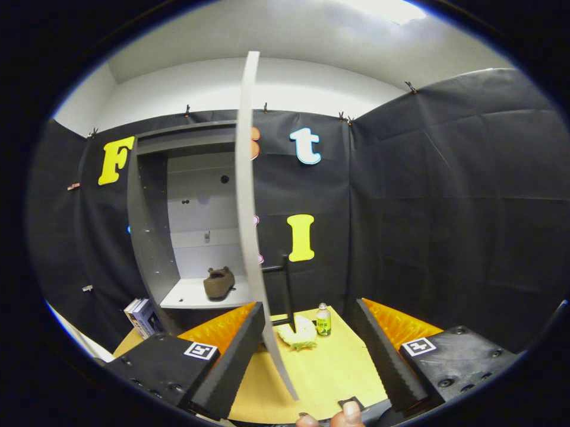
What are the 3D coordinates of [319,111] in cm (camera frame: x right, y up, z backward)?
(22.3, 84.8, -121.2)

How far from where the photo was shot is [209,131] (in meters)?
0.550

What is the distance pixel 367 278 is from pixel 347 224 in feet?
1.341

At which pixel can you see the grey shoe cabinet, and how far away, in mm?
[153, 237], 575 mm

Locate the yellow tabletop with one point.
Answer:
[335, 373]

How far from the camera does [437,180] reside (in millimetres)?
636

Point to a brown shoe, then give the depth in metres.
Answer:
(218, 281), 0.594 metres

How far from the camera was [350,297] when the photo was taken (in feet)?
3.712

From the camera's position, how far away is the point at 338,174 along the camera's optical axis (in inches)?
46.11

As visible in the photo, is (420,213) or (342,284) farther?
(342,284)

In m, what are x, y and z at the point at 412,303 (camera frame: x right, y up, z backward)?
(0.615, -0.514, -0.705)

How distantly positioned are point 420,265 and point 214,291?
0.868 meters

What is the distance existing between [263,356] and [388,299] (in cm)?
73.4

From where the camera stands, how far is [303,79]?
120.2 cm

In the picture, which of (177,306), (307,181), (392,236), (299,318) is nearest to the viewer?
(177,306)

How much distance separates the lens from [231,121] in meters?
0.542

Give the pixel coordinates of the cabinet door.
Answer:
[246,196]

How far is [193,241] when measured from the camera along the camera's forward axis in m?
0.775

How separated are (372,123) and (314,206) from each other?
716 millimetres

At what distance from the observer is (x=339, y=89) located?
1.270m

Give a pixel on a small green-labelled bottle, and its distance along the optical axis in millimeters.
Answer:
[323,321], 644 millimeters

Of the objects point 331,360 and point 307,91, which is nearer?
point 331,360
